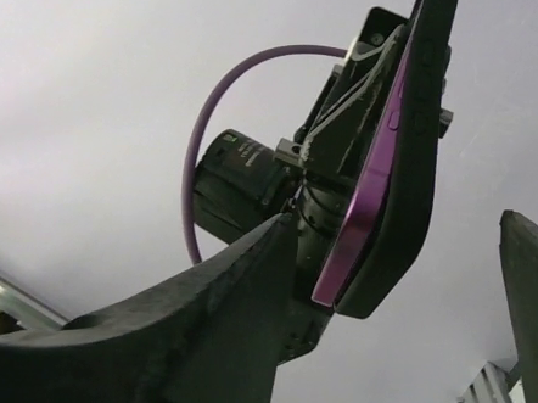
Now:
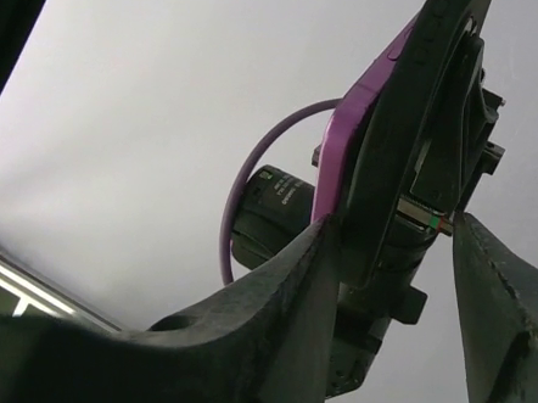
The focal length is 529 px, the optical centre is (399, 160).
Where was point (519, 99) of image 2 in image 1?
[479, 105]
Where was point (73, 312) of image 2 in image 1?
[2, 291]
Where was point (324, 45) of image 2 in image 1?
[295, 36]
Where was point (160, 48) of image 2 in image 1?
[122, 21]
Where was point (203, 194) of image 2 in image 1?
[157, 175]
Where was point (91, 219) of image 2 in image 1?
[31, 194]
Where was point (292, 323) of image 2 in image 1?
on the gripper
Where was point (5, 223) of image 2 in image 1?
out of view
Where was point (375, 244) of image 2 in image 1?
moved
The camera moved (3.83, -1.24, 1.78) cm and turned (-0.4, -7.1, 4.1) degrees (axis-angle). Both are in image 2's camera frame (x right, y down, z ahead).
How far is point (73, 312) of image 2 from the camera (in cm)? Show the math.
Same point in image 1: (2, 291)
Lens distortion: too large to triangulate
Depth by eye ≈ 79.3 cm
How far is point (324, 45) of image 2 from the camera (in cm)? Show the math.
Same point in image 1: (295, 36)
Lens distortion: small
Without the rotation = (295, 36) rotated by (0.4, 7.1, -4.1) degrees = (353, 40)
Shift in x = 353 - 324 = 29 px
Pixels from centre = 353 - 399 = -46 px
Depth = (focal length × move right - pixels from centre × move ahead) / shift = (529 × 3.83 - (-46) × 1.78) / 29 = (2026.07 - (-81.88)) / 29 = 2107.95 / 29 = 72.7 cm
